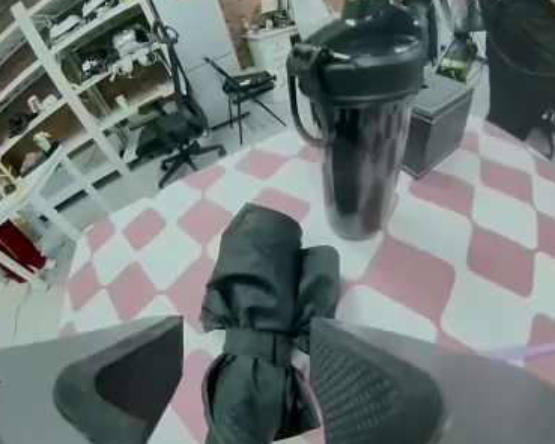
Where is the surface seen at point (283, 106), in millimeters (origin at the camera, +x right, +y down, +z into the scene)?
(88, -1286, 2351)

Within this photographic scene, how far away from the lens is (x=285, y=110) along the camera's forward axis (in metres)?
2.281

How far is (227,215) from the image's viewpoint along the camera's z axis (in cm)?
35.7

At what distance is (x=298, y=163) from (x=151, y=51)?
7.237 feet

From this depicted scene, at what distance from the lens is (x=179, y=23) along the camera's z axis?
4.902 ft

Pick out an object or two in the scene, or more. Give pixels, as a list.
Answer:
- folded black umbrella [256,307]
- black lidded flask [363,112]

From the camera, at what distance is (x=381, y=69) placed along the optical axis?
5.15 inches

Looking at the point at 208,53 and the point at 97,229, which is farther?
the point at 208,53

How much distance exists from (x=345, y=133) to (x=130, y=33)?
246.0 cm

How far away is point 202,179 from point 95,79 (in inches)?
89.13

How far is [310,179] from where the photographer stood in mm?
380

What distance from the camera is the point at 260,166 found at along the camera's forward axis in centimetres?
42.1

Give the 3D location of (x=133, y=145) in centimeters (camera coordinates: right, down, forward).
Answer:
(-176.3, -94.2, 235.5)

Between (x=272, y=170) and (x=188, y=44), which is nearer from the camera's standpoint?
(x=272, y=170)

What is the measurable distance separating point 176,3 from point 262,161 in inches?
85.78

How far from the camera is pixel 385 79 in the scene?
0.442ft

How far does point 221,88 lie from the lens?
2.060 meters

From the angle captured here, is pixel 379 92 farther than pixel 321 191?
No
